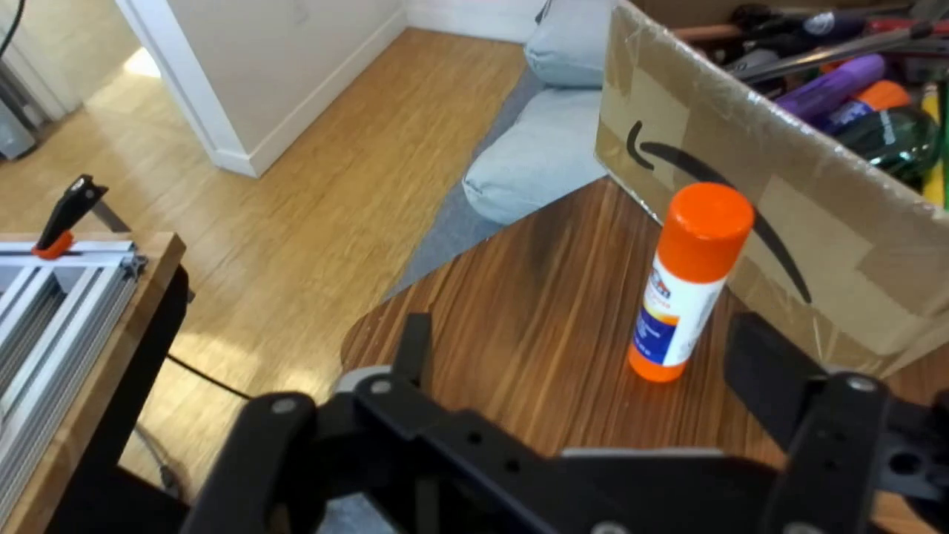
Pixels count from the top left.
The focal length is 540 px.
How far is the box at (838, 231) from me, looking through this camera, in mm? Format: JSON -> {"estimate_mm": 207}
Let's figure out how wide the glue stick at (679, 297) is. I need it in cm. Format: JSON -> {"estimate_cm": 2.5}
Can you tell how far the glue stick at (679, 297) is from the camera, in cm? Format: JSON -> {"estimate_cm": 20.0}
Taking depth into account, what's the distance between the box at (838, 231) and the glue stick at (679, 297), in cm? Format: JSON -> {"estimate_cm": 6.8}
